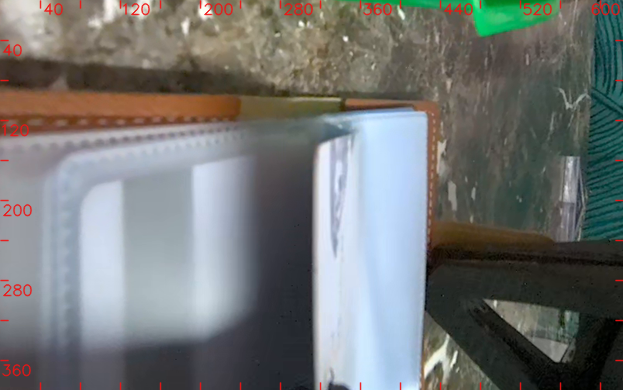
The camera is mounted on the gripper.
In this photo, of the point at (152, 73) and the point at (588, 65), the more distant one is the point at (588, 65).
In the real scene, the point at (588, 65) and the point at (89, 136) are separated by 0.57 metres, point to point.
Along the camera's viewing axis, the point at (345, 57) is 0.13 metres out.
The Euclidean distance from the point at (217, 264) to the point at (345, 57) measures 0.06 metres.
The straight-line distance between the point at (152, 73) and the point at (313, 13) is 0.05 metres.
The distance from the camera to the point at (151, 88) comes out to 0.08 metres.
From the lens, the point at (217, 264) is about 0.10 metres away.
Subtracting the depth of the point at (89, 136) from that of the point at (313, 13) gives 0.05 metres.
